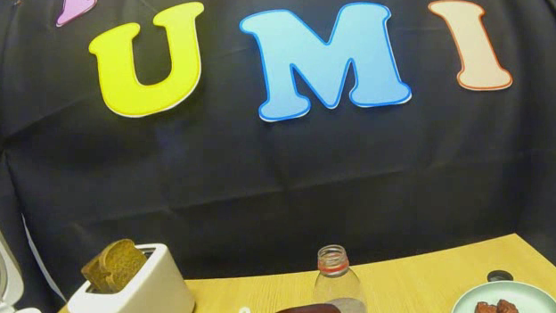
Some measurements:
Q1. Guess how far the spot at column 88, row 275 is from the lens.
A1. Estimated at 32.3 centimetres.

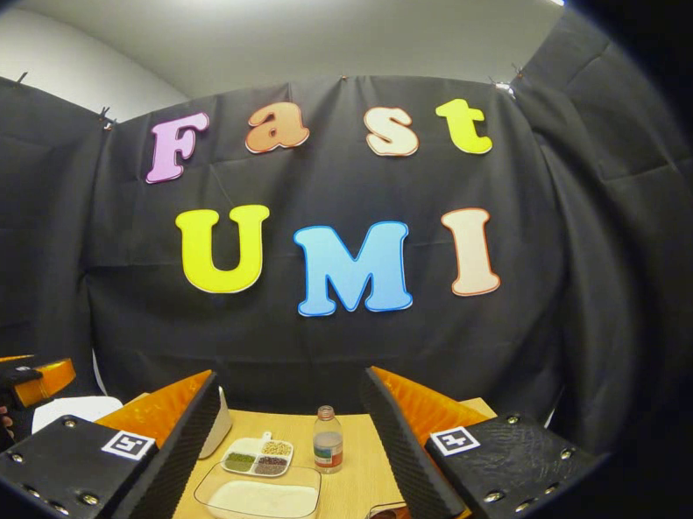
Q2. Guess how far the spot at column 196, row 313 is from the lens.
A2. Estimated at 80.1 centimetres.

